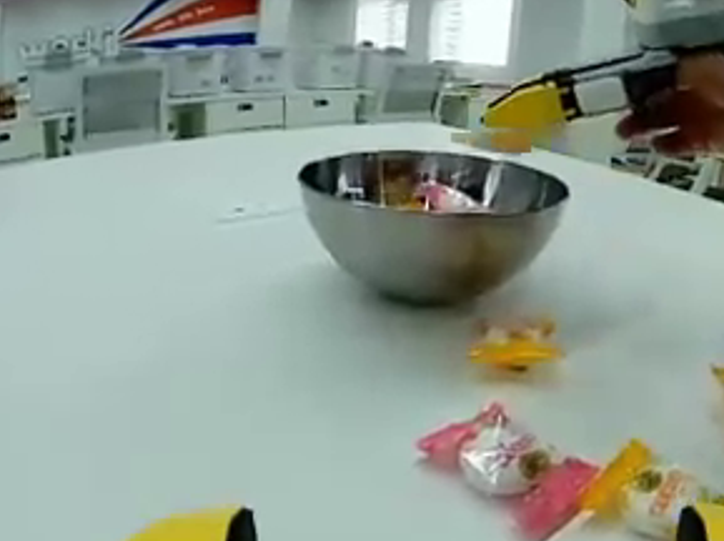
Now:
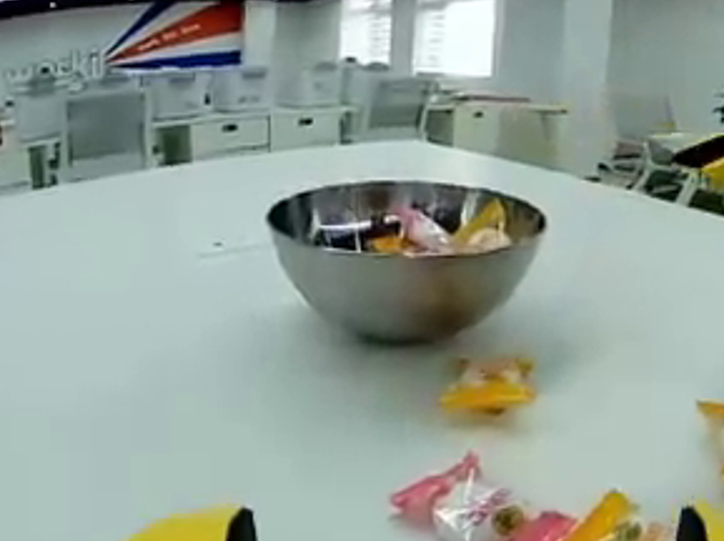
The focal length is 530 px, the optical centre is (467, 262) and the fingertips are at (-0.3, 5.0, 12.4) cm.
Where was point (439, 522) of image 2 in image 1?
[466, 465]
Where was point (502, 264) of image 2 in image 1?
[527, 227]
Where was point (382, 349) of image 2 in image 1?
[405, 310]
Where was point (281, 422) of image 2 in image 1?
[307, 375]
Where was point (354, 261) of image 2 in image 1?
[384, 216]
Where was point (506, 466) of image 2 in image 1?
[531, 415]
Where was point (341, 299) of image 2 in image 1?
[370, 256]
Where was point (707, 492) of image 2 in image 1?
[720, 452]
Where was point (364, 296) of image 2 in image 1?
[392, 253]
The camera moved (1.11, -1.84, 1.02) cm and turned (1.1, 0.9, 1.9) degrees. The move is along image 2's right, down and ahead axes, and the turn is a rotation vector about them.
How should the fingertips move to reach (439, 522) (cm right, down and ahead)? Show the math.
In image 1: (466, 465)
Lens distortion: too large to triangulate
Estimated depth: about 20.9 cm
Right of the camera: about -1.2 cm
Down from the camera: about 11.2 cm
From the fingertips = (right, down, depth) - fingertips = (-1.2, 11.2, 20.9) - (-0.3, 5.0, 12.4) = (-0.9, 6.2, 8.5) cm
Between the fingers? no
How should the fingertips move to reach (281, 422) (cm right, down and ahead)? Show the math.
In image 1: (307, 375)
Lens distortion: too large to triangulate
Estimated depth: about 27.9 cm
Right of the camera: about -10.6 cm
Down from the camera: about 9.1 cm
From the fingertips = (right, down, depth) - fingertips = (-10.6, 9.1, 27.9) - (-0.3, 5.0, 12.4) = (-10.3, 4.1, 15.5) cm
Between the fingers? no
